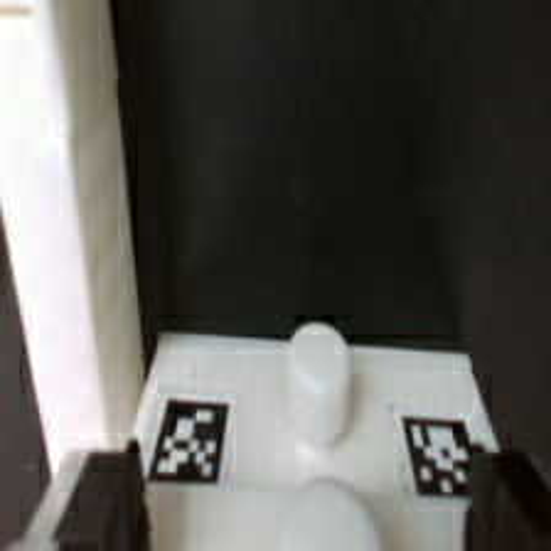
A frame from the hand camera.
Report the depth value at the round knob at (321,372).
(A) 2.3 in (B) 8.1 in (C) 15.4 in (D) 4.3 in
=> D
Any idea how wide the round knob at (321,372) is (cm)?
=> 1.8 cm
